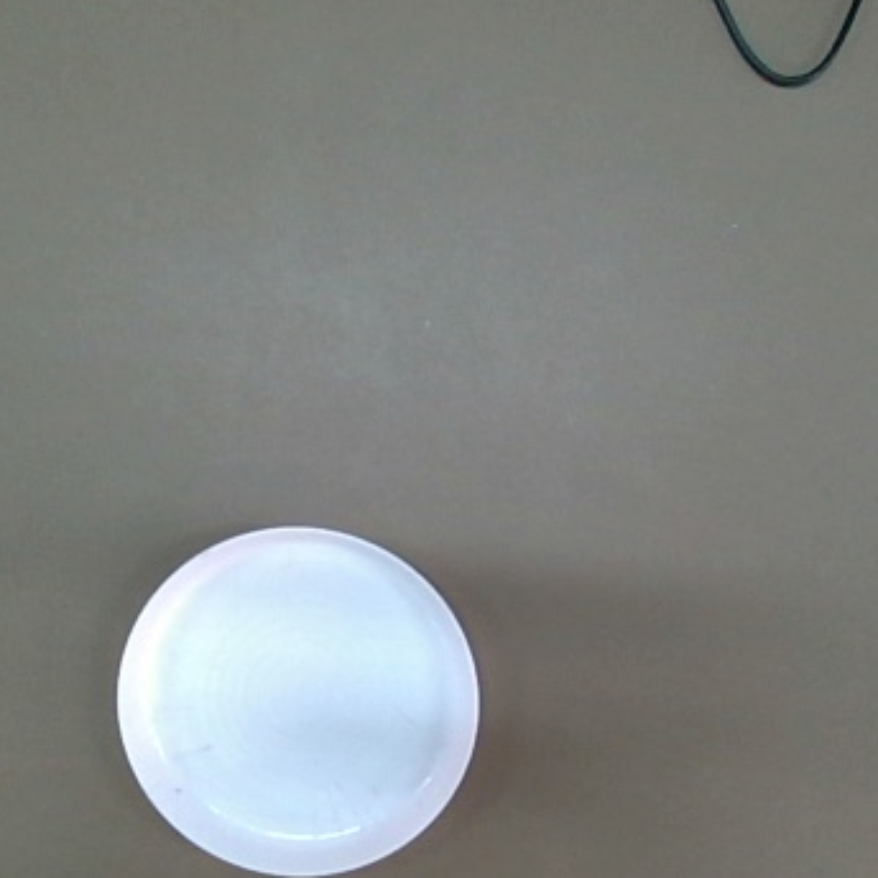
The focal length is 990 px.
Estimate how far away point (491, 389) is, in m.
0.50
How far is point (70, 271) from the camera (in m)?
0.49
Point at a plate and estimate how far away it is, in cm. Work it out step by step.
Pixel: (297, 672)
Edges: (118, 703), (478, 703)
Span in the image = 478 − 118 = 360 px
True span ≈ 18.4 cm
Depth = focal length × true span ÷ span in the image = 990 × 18.4 ÷ 360 = 50.6 cm
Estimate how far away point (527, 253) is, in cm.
48.7
